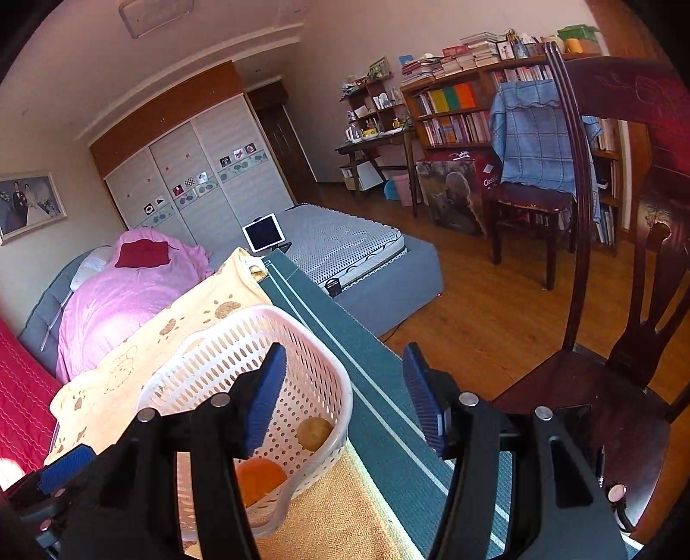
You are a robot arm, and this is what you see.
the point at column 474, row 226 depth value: 156.7 centimeters
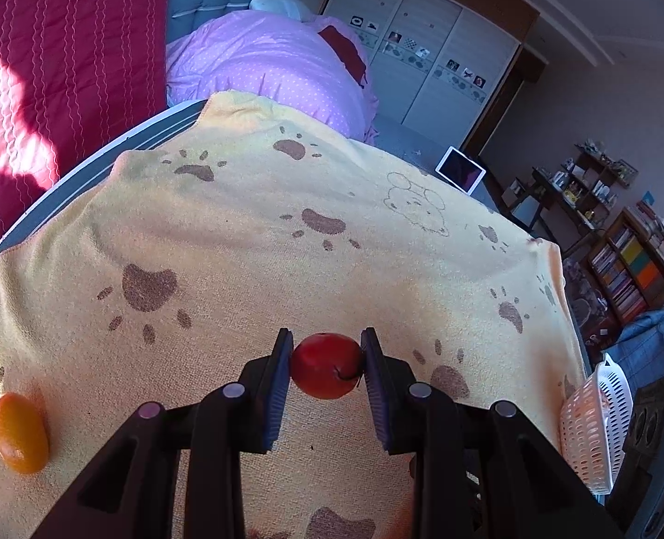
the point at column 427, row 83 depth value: 286.7 centimeters
